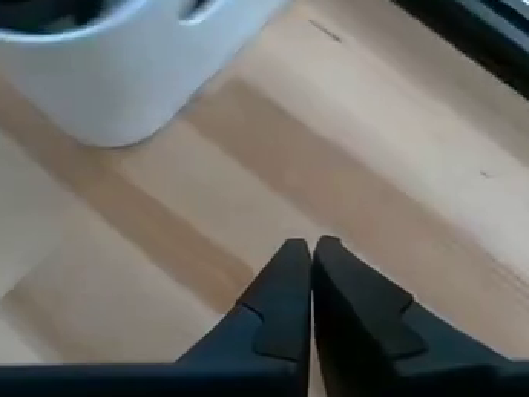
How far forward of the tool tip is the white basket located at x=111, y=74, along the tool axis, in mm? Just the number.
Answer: 22
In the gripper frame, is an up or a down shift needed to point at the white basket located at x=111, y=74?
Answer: up
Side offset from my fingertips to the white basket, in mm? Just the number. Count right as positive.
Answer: -48
